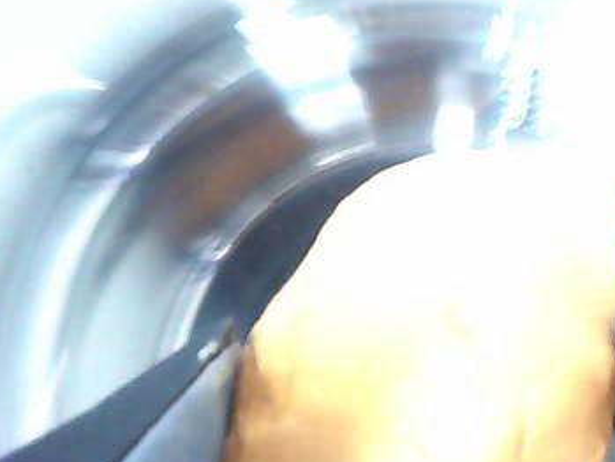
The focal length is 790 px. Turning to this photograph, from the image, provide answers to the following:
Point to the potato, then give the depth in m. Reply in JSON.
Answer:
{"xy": [436, 369], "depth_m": 0.111}

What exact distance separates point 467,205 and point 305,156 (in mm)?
166

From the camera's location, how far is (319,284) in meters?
0.12

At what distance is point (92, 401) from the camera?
26.2 cm

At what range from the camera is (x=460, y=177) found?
129 mm

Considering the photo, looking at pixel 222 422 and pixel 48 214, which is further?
pixel 48 214

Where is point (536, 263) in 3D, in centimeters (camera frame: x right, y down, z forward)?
(3.6, 0.5, 12.2)

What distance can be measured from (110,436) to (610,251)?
85 mm

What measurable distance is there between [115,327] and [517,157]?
0.17m

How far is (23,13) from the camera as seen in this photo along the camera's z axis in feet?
1.35

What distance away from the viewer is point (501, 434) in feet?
0.35

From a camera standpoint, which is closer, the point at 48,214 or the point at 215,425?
the point at 215,425

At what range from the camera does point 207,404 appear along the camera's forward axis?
0.396 feet

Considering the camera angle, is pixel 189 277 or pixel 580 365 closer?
pixel 580 365

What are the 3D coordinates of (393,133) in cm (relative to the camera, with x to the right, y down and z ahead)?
(3.1, -3.5, 28.3)

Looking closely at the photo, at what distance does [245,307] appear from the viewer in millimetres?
278

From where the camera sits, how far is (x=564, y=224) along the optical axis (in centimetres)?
12.9
